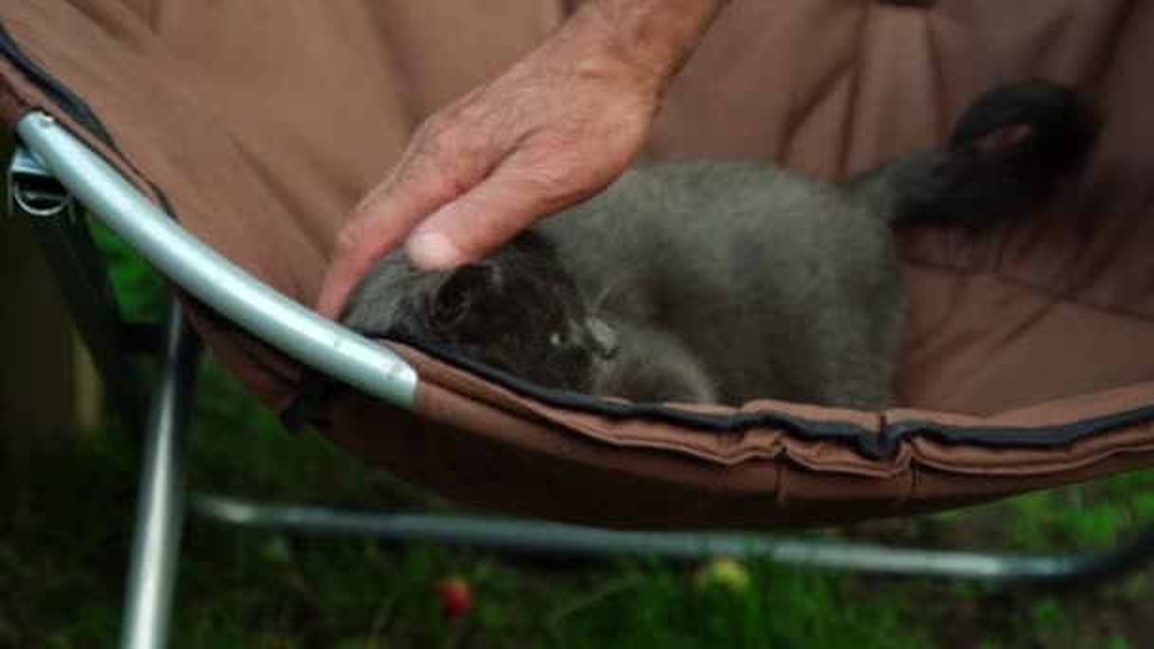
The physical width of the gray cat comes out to 119 mm.
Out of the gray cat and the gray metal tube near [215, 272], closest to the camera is the gray metal tube.
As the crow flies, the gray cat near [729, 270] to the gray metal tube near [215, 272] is 339 mm.
